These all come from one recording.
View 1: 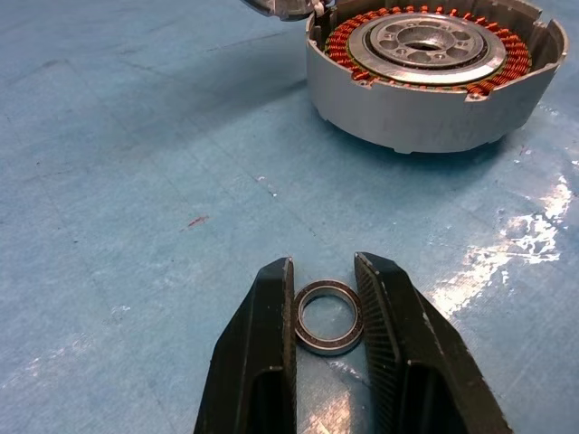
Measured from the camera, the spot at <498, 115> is 4.8 inches away.
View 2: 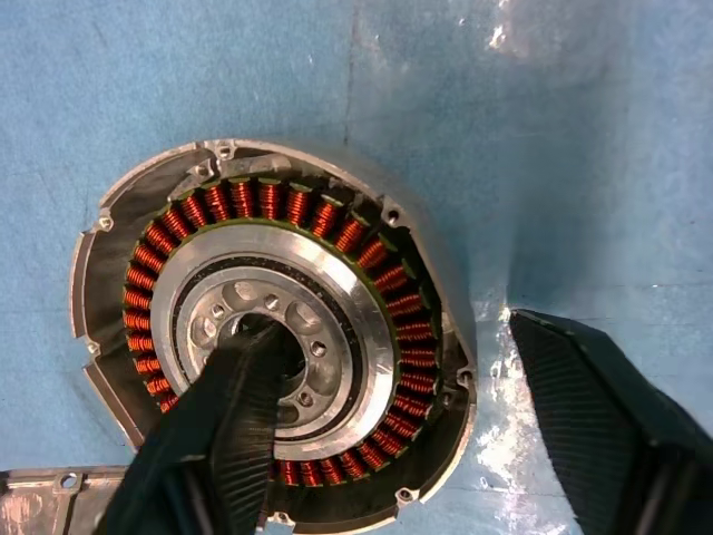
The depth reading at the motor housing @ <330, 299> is 3.7 inches.
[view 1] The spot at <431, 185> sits 5.3 inches from the camera.
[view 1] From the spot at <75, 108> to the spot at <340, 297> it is 5.9 inches.
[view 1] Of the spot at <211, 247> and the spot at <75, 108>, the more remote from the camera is the spot at <75, 108>.
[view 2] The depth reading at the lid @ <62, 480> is 4.2 inches.
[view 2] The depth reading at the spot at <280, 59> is 4.4 inches.
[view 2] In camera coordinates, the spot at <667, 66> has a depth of 3.5 inches.
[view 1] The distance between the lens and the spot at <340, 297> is 4.2 inches.
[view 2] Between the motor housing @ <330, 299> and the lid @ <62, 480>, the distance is 3.3 inches.
